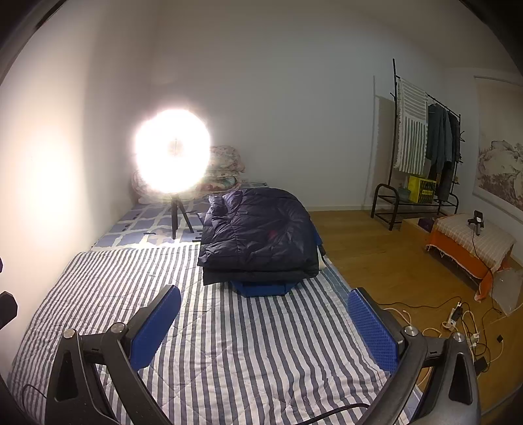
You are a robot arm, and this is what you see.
How far away from the viewer does the folded dark navy puffer coat sit in inches? A rough figure will do.

19 inches.

Along the viewing direction, how far away is the blue garment in inches? A rough figure will do.

18 inches.

Planning a pinch grasp: is the folded dark navy puffer coat narrower than the 15 inches finger gap? Write 1 for yes and 0 for no.

1

